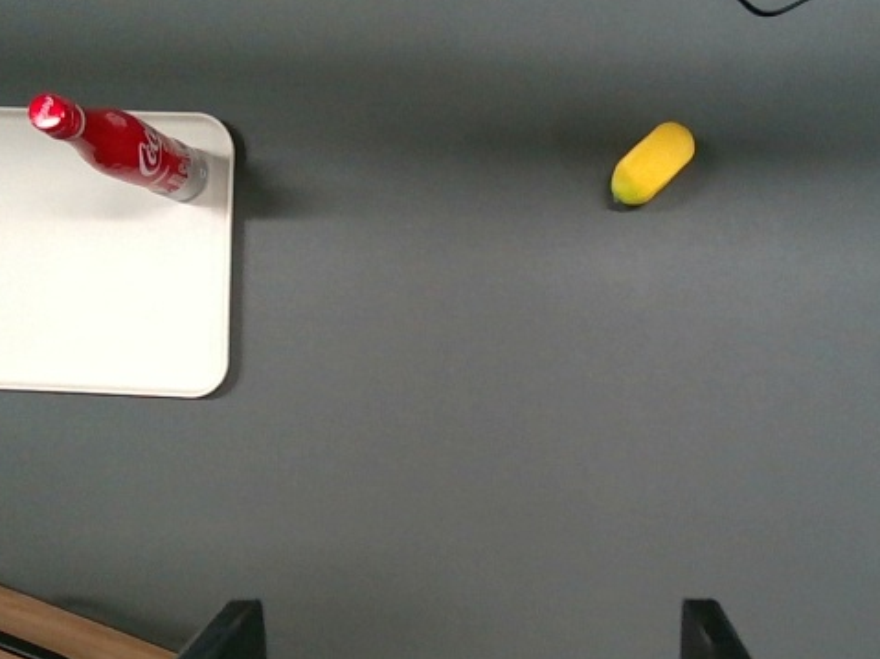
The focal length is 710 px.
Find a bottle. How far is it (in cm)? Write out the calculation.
Pixel: (120, 144)
Edge pixels: (104, 170), (131, 116)
Apparent size = √((131 − 104)² + (170 − 116)²) = 60 px
Real size ≈ 4.7 cm
Depth = focal length × real size ÷ apparent size = 710 × 4.7 ÷ 60 = 55.6 cm
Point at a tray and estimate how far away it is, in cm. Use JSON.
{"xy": [63, 278], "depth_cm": 67.3}
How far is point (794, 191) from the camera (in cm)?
65.2
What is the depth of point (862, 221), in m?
0.65
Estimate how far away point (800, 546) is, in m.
0.67
